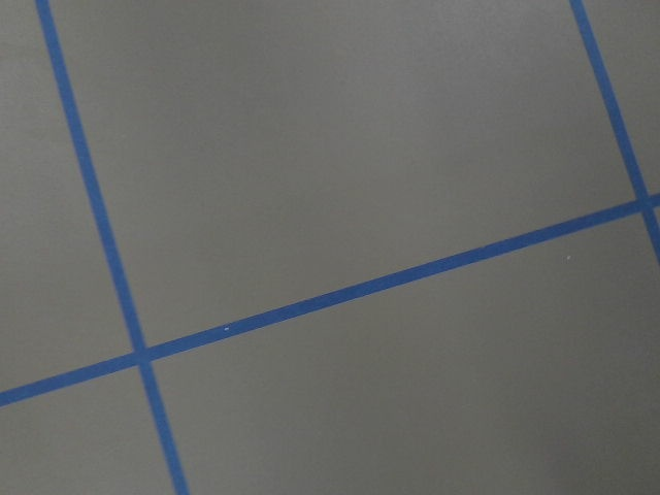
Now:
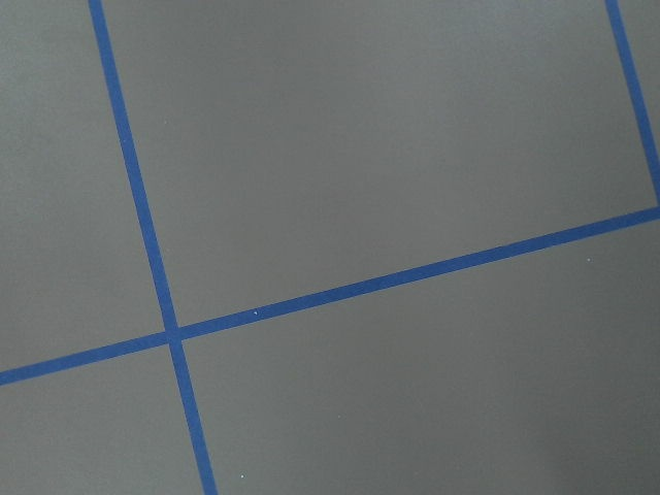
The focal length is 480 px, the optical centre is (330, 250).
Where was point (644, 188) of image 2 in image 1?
[619, 181]
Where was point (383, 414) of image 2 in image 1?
[363, 427]
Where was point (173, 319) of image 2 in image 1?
[141, 340]
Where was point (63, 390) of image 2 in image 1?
[29, 419]
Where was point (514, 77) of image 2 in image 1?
[481, 75]
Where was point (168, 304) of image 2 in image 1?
[135, 325]
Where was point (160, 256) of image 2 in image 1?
[124, 275]
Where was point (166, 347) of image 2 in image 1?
[135, 368]
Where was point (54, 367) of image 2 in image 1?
[18, 396]
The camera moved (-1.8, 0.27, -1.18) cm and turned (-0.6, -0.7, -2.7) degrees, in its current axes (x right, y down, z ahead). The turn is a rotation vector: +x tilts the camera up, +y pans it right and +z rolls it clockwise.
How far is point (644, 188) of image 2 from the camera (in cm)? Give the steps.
Same point in image 1: (619, 181)
Lens distortion: small
With the camera's turn undone = (619, 181) rotated by (0.6, 0.7, 2.7) degrees = (631, 189)
Shift in x = 631 - 644 = -13 px
Pixels from centre = 631 - 330 = 301 px
Depth = (focal length × move right - pixels from centre × move ahead) / shift = (480 × (-1.8) - 301 × (-1.18)) / (-13) = (-864 - (-355.18)) / (-13) = -508.82 / (-13) = 39.1 cm
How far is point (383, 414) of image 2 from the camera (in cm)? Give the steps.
Same point in image 1: (363, 427)
Lens distortion: small
With the camera's turn undone = (363, 427) rotated by (0.6, 0.7, 2.7) degrees = (361, 423)
Shift in x = 361 - 383 = -22 px
Pixels from centre = 361 - 330 = 31 px
Depth = (focal length × move right - pixels from centre × move ahead) / shift = (480 × (-1.8) - 31 × (-1.18)) / (-22) = (-864 - (-36.58)) / (-22) = -827.42 / (-22) = 37.6 cm
